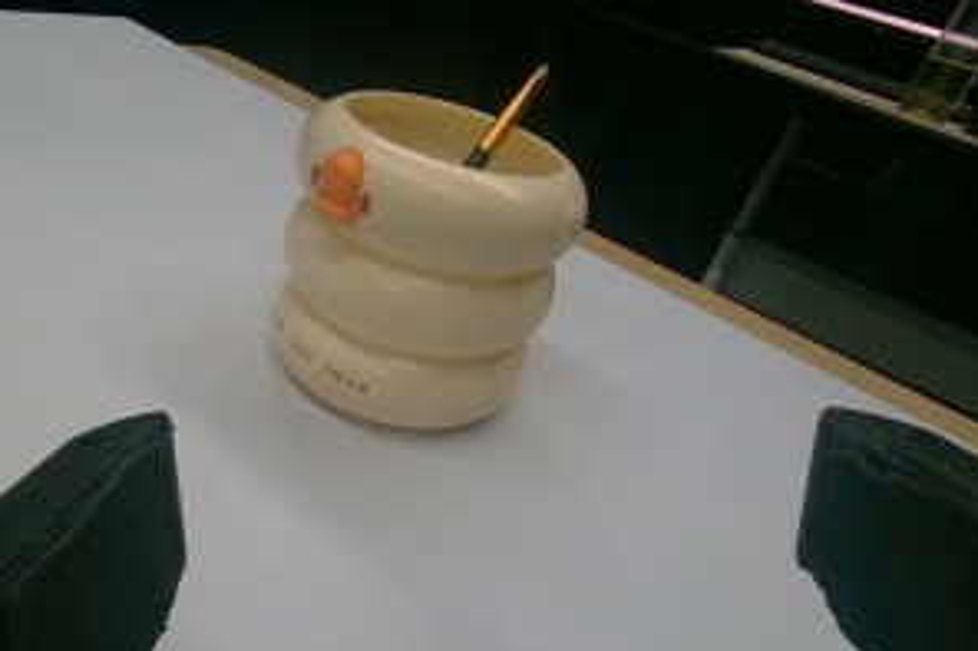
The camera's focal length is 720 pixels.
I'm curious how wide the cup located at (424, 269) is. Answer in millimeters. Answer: 97 mm.
